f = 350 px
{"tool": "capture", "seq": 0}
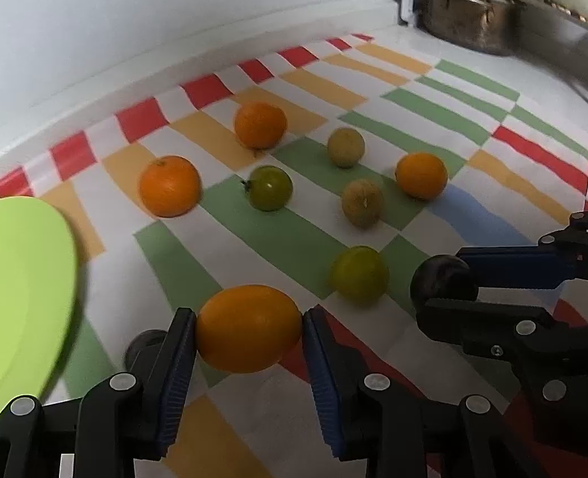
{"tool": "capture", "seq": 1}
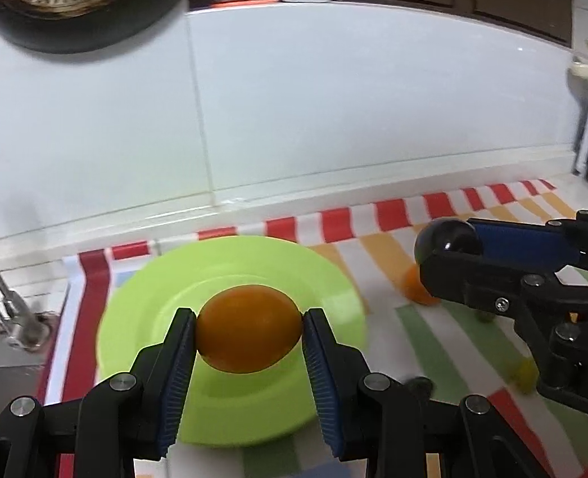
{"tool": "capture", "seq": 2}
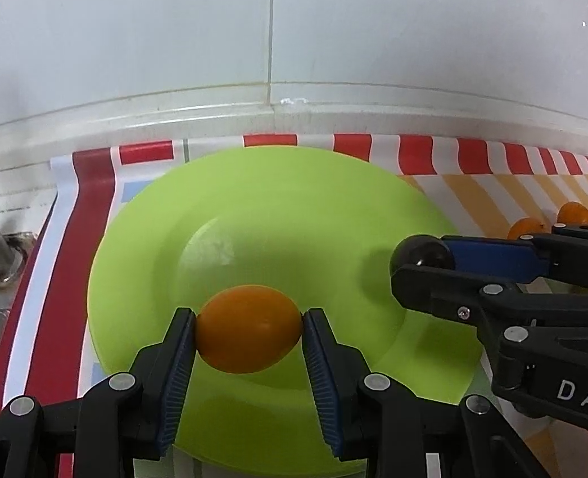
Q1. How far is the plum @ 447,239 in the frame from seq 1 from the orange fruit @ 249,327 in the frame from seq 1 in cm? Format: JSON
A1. {"value_cm": 8.6}

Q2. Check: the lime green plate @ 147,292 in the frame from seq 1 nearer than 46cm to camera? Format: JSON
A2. {"value": true}

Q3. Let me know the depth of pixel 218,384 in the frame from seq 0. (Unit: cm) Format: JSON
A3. {"value_cm": 14.4}

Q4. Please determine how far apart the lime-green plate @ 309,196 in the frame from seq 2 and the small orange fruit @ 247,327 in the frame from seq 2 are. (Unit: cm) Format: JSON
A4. {"value_cm": 14.1}

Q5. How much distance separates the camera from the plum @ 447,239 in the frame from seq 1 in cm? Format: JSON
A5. {"value_cm": 13.3}

